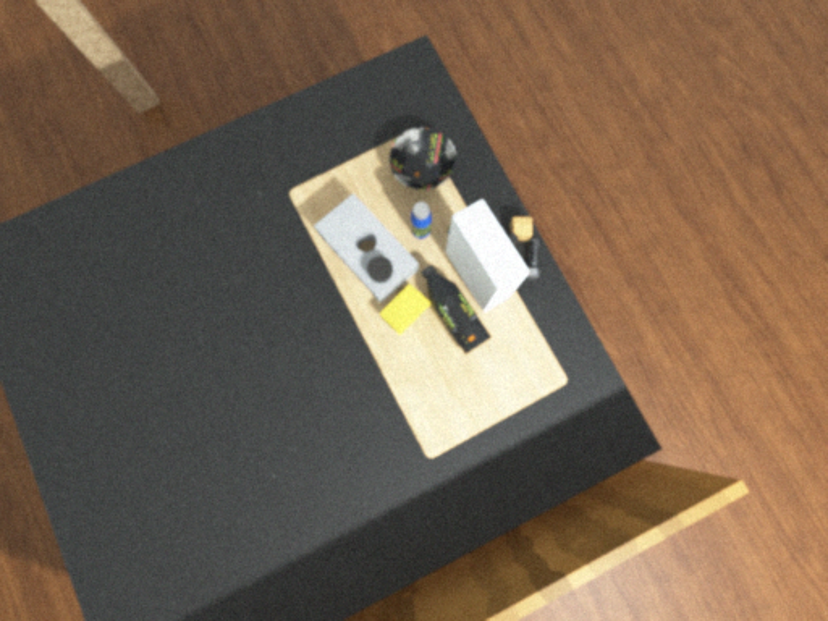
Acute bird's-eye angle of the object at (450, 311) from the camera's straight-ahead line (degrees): 32
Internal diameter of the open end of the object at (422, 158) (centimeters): 13.3
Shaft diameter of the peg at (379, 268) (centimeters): 5.0
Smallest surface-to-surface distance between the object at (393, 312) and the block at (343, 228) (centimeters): 1.6
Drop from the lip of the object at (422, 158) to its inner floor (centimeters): 3.8
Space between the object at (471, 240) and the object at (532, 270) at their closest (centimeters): 5.1
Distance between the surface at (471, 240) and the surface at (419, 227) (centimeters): 17.5
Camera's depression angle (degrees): 79
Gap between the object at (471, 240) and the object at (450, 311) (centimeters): 1.9
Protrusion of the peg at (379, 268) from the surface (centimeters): 2.0
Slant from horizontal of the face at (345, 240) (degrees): 0
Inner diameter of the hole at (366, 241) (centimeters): 4.3
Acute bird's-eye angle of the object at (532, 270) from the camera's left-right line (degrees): 84
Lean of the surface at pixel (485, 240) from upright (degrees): 90
